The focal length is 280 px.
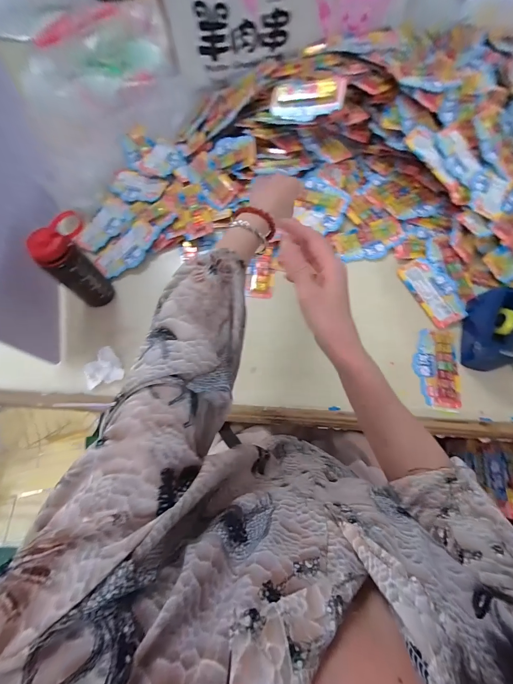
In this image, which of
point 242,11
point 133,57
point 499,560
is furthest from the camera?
point 133,57

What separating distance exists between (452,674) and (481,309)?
546mm

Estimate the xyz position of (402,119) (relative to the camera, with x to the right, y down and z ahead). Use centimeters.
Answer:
(29.8, -45.7, 58.1)

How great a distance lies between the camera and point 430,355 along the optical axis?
0.533m

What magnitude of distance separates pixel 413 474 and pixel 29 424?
139.2 cm

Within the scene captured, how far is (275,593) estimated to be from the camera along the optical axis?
0.527 ft

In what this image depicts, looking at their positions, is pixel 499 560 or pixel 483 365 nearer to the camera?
pixel 499 560

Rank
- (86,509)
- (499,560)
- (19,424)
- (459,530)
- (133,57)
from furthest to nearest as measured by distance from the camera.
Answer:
(19,424), (133,57), (459,530), (499,560), (86,509)

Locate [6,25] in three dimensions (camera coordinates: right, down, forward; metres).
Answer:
(-0.700, -0.887, 0.795)

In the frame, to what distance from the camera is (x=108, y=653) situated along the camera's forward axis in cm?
12.6

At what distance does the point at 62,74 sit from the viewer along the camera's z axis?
633 mm

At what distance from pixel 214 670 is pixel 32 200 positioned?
763 mm

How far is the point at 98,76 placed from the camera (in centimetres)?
61.7

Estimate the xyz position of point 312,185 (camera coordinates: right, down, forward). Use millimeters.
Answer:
(124, -346, 627)

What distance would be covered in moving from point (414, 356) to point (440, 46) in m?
0.681

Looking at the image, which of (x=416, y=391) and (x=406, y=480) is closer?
(x=406, y=480)

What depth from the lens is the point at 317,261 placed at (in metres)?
0.278

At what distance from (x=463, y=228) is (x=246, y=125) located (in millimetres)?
506

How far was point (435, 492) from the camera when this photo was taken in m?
0.293

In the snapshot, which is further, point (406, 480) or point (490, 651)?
point (406, 480)

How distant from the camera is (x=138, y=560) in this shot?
0.479 feet

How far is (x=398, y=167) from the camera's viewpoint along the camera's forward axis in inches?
25.77

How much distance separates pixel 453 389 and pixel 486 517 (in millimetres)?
279
